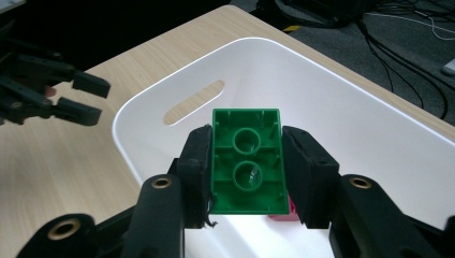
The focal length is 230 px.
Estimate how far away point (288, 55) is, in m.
0.23
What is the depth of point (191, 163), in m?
0.07
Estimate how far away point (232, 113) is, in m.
0.11
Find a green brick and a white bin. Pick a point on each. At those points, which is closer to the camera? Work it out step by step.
Green brick: at (247, 161), depth ~ 9.5 cm
White bin: at (376, 124), depth ~ 20.1 cm
Depths: 9.5 < 20.1
Answer: green brick
